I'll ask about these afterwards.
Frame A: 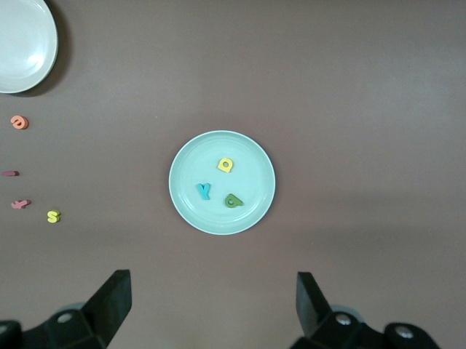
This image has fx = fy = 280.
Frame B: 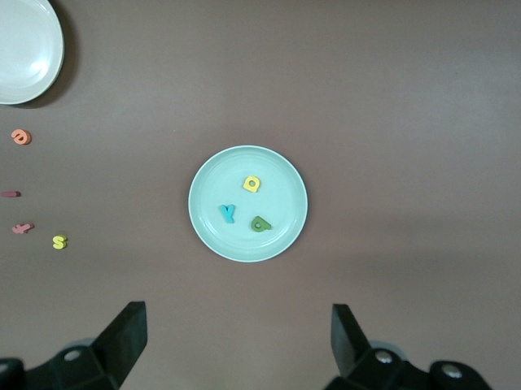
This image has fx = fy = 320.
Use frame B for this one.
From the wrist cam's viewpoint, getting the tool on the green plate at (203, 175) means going up.
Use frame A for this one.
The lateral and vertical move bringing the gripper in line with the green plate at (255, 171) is 5.3 centimetres to the right and 2.4 centimetres up.
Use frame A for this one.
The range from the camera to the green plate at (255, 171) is 53.9 centimetres.
